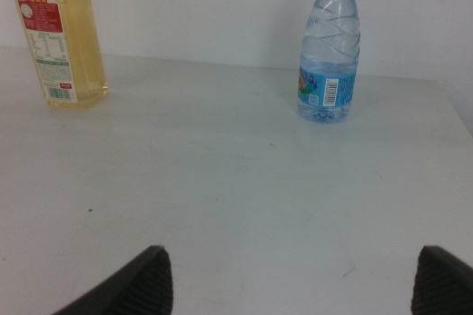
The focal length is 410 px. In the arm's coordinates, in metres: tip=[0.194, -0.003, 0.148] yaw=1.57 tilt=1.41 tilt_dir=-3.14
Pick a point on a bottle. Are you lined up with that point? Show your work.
Bottle: at (330, 54)
Spot straight below the gripper: below the image
Error right in the image ≈ 0.053 m
Error up in the image ≈ 0.356 m
Image right, in the arm's axes = (cos(yaw), sin(yaw)) = (cos(1.57), sin(1.57)) = (0.001, 1.000)
Image up, in the arm's axes = (-sin(yaw), cos(yaw)) = (-1.000, 0.001)
Move = error right * image right + error up * image up = 0.053 * (0.001, 1.000) + 0.356 * (-1.000, 0.001) = (-0.356, 0.053) m
New position = tip + move = (0.194, -0.003) + (-0.356, 0.053) = (-0.162, 0.050) m
Distance to move = sqrt((-0.356)^2 + 0.053^2) = 0.360 m
Lined up (within 0.02 m)? 0.360 >= 0.02, so no
